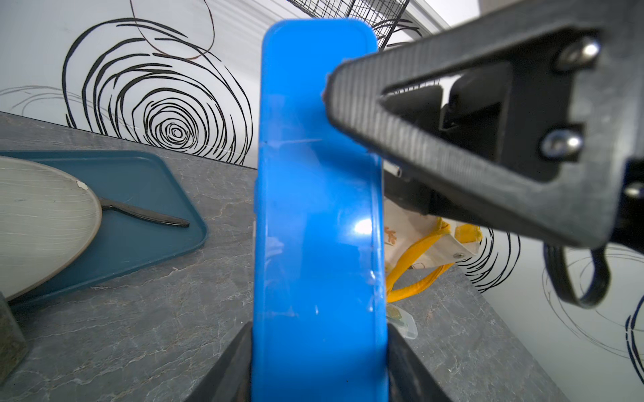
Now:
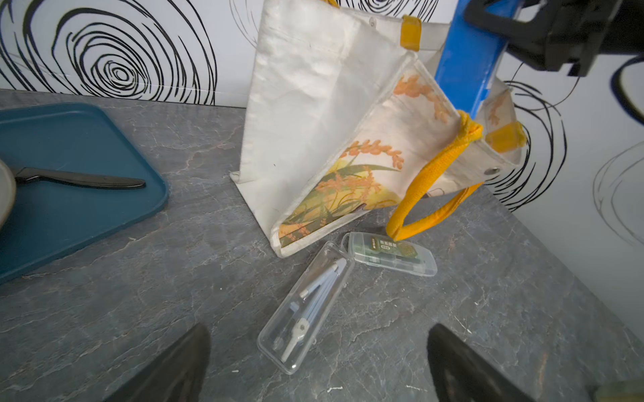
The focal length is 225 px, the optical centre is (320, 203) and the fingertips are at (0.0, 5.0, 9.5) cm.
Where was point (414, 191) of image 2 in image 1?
[403, 263]
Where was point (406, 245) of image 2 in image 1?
[392, 308]
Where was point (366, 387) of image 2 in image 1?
out of view
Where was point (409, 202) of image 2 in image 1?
[398, 271]
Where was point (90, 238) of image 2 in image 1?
[147, 263]
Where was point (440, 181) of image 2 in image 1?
[422, 258]
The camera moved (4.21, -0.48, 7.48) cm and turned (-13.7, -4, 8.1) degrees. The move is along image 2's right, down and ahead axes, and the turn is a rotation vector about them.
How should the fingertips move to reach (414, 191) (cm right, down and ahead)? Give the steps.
Same point in image 1: (403, 263)
Lens distortion: small
Without the rotation = (403, 263) rotated by (13.7, 4, -8.1) degrees = (423, 196)
Disparity in x = 423 - 414 = 9 px, too small to triangulate
Depth by eye ≈ 22.1 cm
Right of the camera = (x - centre x) × depth / focal length = (414 - 320) × 22.1 / 225 = 9.2 cm
Down from the camera = (y - centre y) × depth / focal length = (191 - 203) × 22.1 / 225 = -1.2 cm
Offset = (right, down, depth) - fingertips = (9.2, -1.2, 22.1) - (0.0, 5.0, 9.5) = (9.2, -6.2, 12.6) cm
Between the fingers? no
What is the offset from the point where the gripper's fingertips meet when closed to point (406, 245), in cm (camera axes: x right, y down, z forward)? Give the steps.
Same point in image 1: (392, 308)
Lens distortion: small
Without the rotation = (392, 308) rotated by (13.7, 4, -8.1) degrees = (414, 239)
Disparity in x = 414 - 406 = 8 px, too small to triangulate
Depth by eye ≈ 32.5 cm
Right of the camera ≈ 12.5 cm
Down from the camera ≈ 5.8 cm
Offset = (right, down, depth) - fingertips = (12.5, 5.8, 32.5) - (0.0, 5.0, 9.5) = (12.5, 0.8, 23.0) cm
Between the fingers? no
